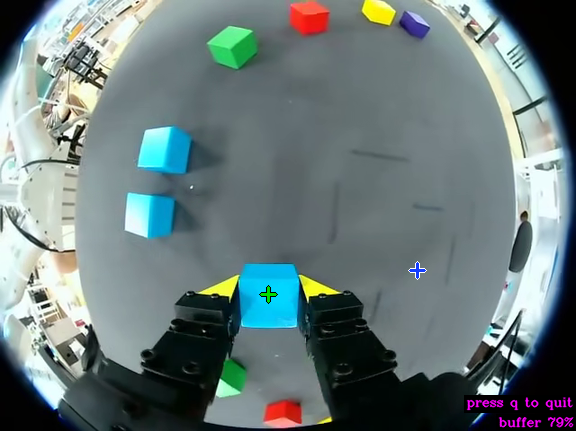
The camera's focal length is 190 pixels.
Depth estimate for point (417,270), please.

Roughly 12.2 centimeters

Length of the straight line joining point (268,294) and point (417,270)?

Roughly 12.8 centimeters

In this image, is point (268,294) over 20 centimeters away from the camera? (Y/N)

N

